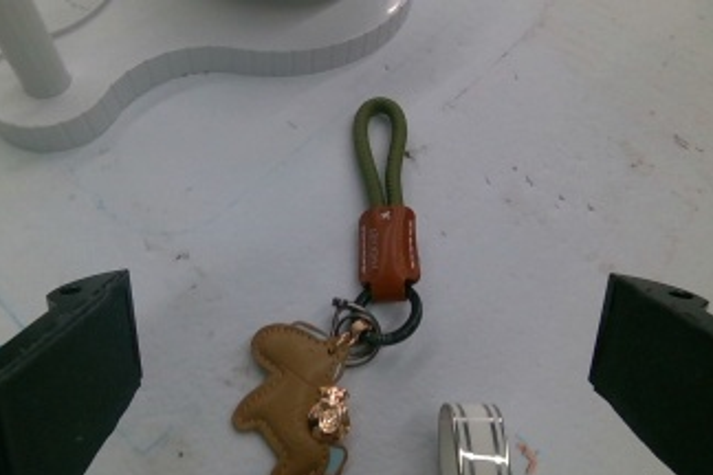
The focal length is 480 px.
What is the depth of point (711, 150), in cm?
24.4
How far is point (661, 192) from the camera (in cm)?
23.0
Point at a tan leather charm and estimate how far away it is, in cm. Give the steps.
Position in the image: (291, 410)
Endpoints: (240, 404), (345, 416)
Span in the image = sqrt((345 - 240)**2 + (416 - 404)**2) = 106 px
Real span ~ 3.7 cm
Distance from the camera = focal length * real span / span in the image = 480 * 3.7 / 106 = 16.8 cm
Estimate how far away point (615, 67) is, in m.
0.266
